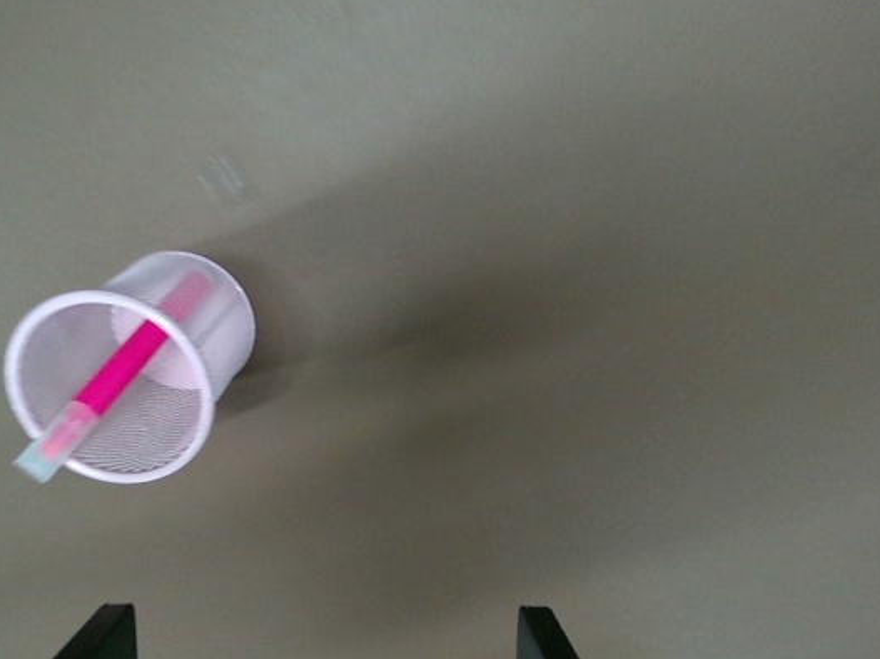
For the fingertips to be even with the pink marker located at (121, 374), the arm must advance 14.0cm.
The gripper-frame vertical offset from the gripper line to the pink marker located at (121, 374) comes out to 5.1cm up.
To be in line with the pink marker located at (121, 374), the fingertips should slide 10.6cm to the left.
